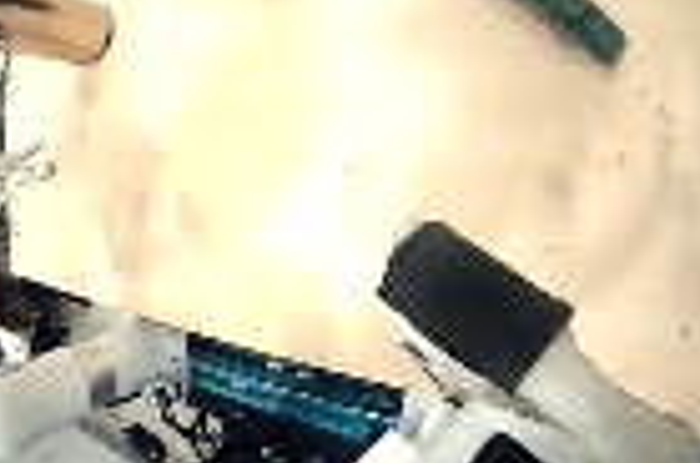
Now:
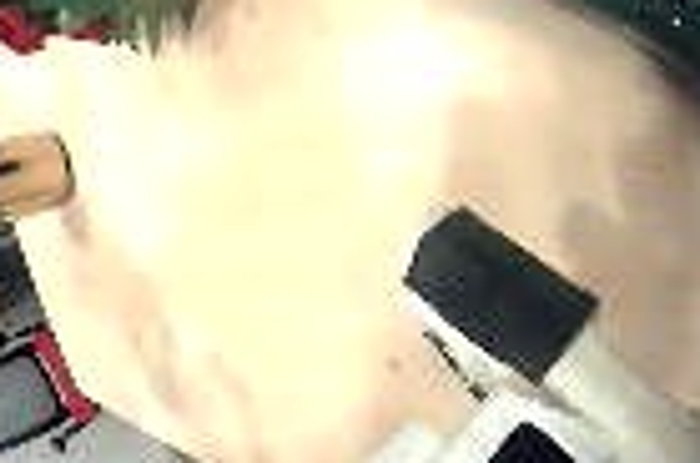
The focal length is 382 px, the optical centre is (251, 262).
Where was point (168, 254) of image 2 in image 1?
[187, 100]
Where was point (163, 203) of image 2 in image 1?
[198, 60]
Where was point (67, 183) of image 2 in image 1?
[101, 47]
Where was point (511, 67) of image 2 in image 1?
[447, 3]
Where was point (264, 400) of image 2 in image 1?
[236, 220]
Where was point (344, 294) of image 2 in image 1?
[326, 120]
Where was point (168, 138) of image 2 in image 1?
[221, 14]
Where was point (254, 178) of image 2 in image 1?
[281, 44]
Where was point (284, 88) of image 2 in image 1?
out of view
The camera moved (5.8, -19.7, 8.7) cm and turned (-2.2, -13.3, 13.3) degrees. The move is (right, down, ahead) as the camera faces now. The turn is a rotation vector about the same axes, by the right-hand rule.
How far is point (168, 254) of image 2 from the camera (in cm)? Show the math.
In image 1: (187, 100)
Lens distortion: too large to triangulate
Depth ≈ 36.1 cm
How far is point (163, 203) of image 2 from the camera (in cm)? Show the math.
In image 1: (198, 60)
Lens distortion: too large to triangulate
Depth ≈ 33.9 cm
